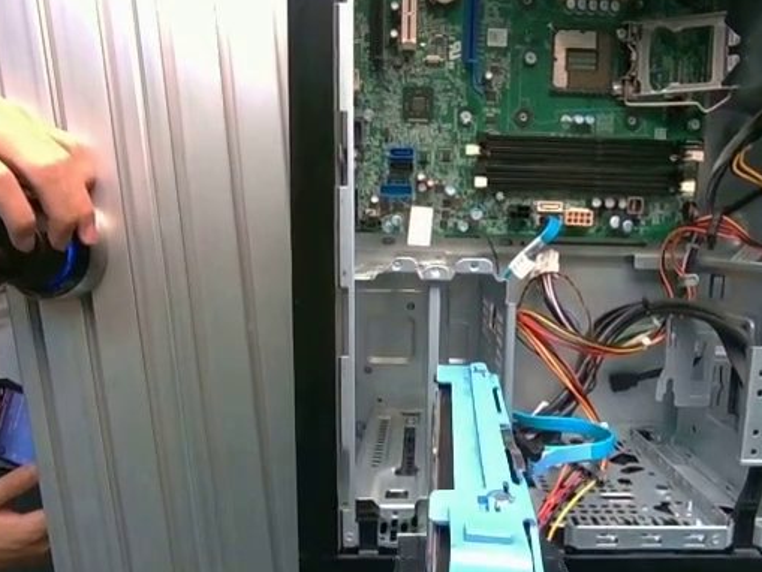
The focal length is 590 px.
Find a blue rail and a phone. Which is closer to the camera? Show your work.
Blue rail: at (484, 481), depth ≈ 14.3 cm
Phone: at (6, 427), depth ≈ 59.5 cm
Comparison: 14.3 < 59.5
Closer to the camera: blue rail
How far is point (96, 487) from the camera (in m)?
0.458
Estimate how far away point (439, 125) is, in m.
0.403
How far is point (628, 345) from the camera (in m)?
0.392
